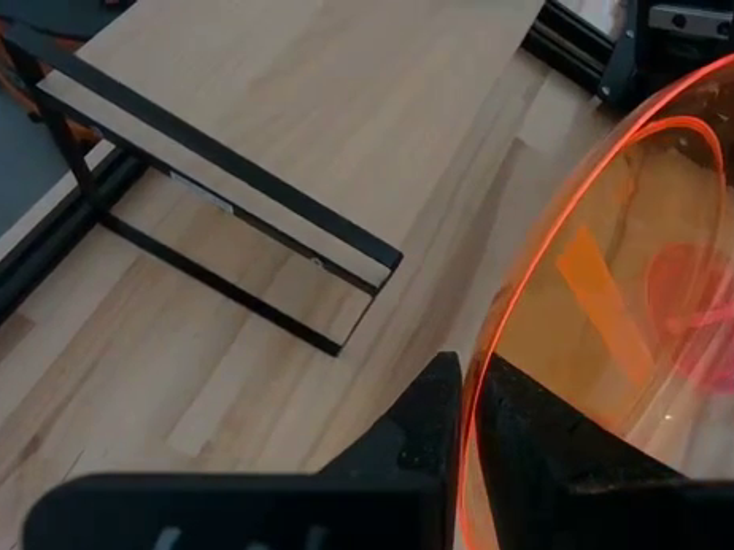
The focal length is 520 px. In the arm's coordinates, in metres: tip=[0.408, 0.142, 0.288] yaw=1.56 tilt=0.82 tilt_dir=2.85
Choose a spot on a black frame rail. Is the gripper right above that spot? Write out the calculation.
Black frame rail: pixel (34, 50)
Spot straight below the gripper: (325, 484)
Gap right in the picture ≈ -0.160 m
Gap up in the picture ≈ 0.159 m
Picture right, in the arm's axes = (cos(yaw), sin(yaw)) = (cos(1.56), sin(1.56)) = (0.011, 1.000)
Picture up, in the arm's axes = (-sin(yaw), cos(yaw)) = (-1.000, 0.011)
Move = gap right · picture right + gap up · picture up = -0.160 · (0.011, 1.000) + 0.159 · (-1.000, 0.011) = (-0.161, -0.158) m
Goal = tip + move = (0.408, 0.142) + (-0.161, -0.158) = (0.247, -0.016) m
Length of the move = √((-0.161)² + (-0.158)²) = 0.226 m
Lined up (within 0.02 m)? 0.226 ≥ 0.02, so no
